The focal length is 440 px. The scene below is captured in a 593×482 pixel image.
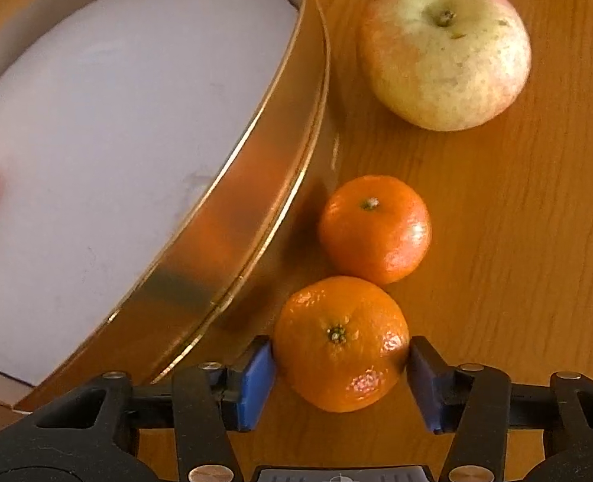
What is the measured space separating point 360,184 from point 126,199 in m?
0.125

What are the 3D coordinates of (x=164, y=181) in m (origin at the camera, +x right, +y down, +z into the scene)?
(-0.068, -0.030, 0.216)

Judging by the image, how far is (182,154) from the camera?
8.66 inches

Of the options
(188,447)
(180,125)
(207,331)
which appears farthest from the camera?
(180,125)

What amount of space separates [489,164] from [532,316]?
0.077 meters

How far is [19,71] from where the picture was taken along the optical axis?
1.022 feet

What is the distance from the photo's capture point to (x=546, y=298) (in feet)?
0.550

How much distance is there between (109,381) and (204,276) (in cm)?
5.3

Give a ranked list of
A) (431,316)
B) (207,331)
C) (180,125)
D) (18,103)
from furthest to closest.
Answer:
(18,103), (180,125), (431,316), (207,331)

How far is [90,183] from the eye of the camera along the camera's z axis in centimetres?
23.2

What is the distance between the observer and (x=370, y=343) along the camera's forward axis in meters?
0.120

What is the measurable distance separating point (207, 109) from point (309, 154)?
90mm

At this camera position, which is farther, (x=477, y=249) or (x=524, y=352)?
(x=477, y=249)

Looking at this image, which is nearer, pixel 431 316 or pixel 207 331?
pixel 207 331

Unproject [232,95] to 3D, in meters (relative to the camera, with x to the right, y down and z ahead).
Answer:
(-0.035, -0.078, 0.227)

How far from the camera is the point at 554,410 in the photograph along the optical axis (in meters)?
0.073

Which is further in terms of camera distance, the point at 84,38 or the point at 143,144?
the point at 84,38

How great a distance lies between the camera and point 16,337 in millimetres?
206

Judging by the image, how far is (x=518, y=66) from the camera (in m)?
0.162

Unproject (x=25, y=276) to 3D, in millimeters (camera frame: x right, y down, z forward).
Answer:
(-158, 19, 220)

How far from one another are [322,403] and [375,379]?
0.058 ft

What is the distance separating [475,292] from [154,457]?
15.3 centimetres

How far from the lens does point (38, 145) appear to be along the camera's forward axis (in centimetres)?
26.1
